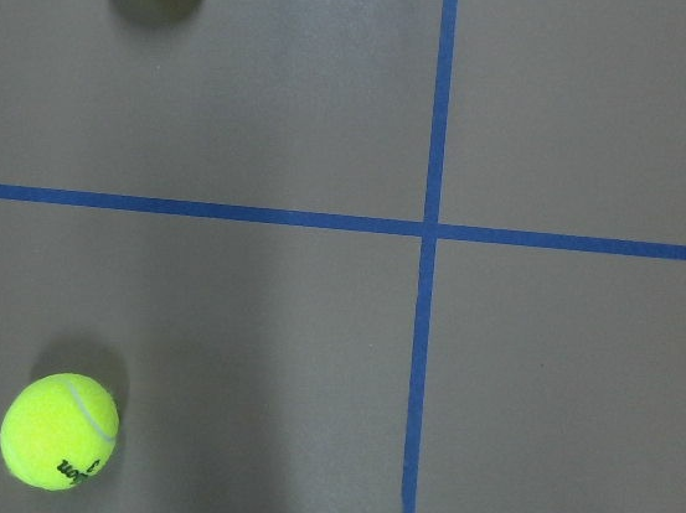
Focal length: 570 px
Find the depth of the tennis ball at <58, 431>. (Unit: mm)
Around 332 millimetres.

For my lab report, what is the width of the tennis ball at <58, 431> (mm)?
Around 65 millimetres.

